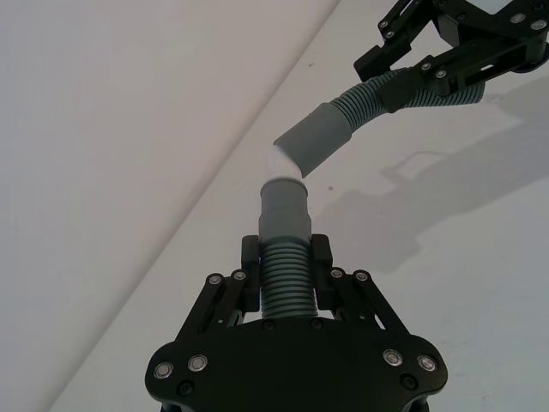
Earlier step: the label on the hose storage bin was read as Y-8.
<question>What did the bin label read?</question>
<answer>The bin label read Y-8.</answer>
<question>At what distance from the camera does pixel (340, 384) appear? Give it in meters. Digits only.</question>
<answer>0.084</answer>
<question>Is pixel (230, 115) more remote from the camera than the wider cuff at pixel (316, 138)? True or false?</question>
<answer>true</answer>
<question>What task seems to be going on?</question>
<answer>Two grippers seem to be joining or separating two hose ends at a white connector.</answer>
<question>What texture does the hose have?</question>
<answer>Ribbed, with ring-like ridges</answer>
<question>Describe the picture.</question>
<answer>Two black grippers hold grey-green ribbed hose sections whose smooth grey cuffs meet at a white piece, with pale surfaces and a soft shadow behind them.</answer>
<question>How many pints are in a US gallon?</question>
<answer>There are 8 US pints in a US gallon.</answer>
